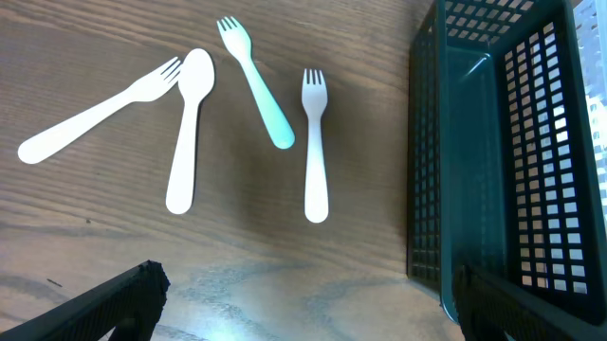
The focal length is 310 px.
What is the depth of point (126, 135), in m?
0.286
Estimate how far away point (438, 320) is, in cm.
28.1
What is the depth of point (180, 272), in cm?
26.4
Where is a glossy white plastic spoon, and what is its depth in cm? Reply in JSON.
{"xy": [196, 77], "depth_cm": 30.4}
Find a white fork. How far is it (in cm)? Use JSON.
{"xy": [315, 98], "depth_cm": 31.5}
